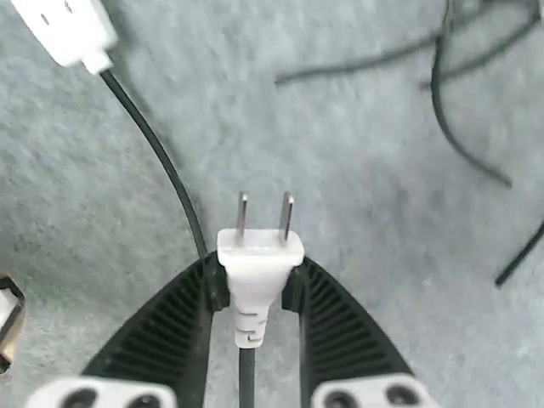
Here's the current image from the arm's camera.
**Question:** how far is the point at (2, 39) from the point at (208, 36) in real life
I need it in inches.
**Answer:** 3.9

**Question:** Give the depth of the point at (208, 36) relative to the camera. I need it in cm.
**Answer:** 19.4

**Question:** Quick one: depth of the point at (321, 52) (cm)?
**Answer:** 20.2

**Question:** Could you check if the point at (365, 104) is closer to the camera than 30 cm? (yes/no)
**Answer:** yes

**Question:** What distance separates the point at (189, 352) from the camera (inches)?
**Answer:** 3.5

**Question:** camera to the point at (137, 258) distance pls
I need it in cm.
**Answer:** 24.2

